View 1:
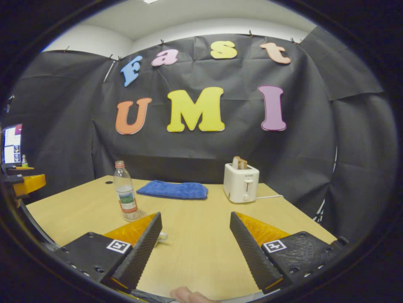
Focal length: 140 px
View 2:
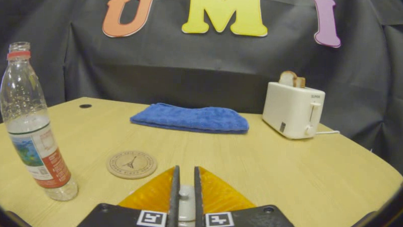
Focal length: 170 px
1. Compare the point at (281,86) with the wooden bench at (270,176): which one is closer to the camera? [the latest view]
The wooden bench at (270,176)
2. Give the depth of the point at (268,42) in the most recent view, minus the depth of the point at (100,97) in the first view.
-24cm
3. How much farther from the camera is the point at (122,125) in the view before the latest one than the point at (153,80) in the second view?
15cm
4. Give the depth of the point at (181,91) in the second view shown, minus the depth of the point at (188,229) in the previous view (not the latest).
34cm
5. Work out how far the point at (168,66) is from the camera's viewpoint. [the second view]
About 67cm
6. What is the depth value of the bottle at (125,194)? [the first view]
About 35cm
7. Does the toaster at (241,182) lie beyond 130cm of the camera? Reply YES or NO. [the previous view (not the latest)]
NO
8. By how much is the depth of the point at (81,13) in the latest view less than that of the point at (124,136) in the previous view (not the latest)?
32cm
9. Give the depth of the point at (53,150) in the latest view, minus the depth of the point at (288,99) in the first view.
-51cm
